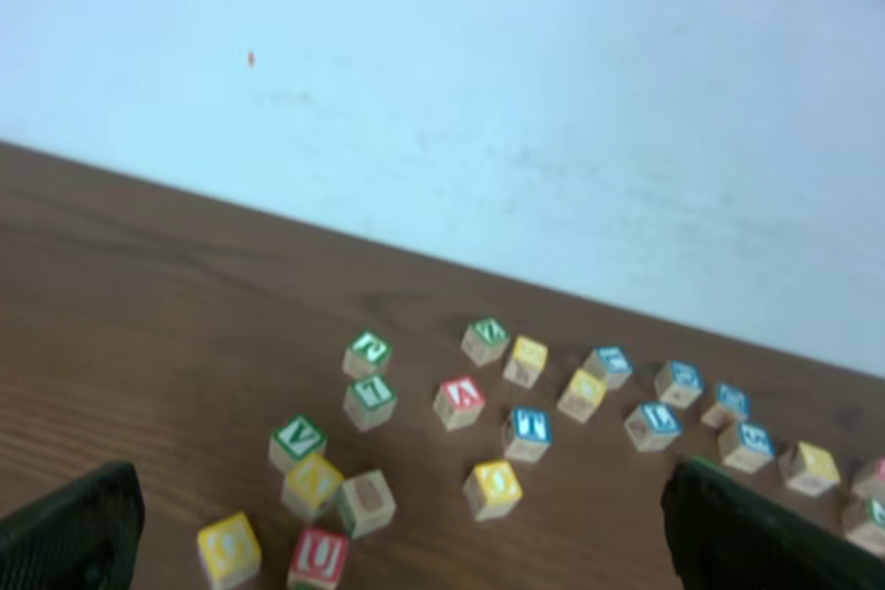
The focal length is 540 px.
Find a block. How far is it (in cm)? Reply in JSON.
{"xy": [230, 552], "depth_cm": 32.7}
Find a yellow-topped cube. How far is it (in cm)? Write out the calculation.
Pixel: (807, 465)
Endpoints: (786, 481), (831, 456)
Size in the image = sqrt((831 - 786)^2 + (481 - 456)^2) = 51 px
True size: about 4.6 cm
Distance = focal length * true size / size in the image = 540 * 4.6 / 51 = 48.7 cm
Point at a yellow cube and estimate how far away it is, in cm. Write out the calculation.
Pixel: (585, 390)
Endpoints: (571, 415), (594, 376)
Size in the image = sqrt((594 - 571)^2 + (415 - 376)^2) = 45 px
True size: about 4.1 cm
Distance = focal length * true size / size in the image = 540 * 4.1 / 45 = 49.2 cm
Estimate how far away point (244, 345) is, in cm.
47.8
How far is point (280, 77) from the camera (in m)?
0.521
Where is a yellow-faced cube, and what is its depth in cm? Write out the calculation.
Pixel: (312, 482)
Endpoints: (290, 509), (332, 467)
Size in the image = sqrt((332 - 290)^2 + (509 - 467)^2) = 59 px
True size: about 4.1 cm
Distance = focal length * true size / size in the image = 540 * 4.1 / 59 = 37.5 cm
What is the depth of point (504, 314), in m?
0.585
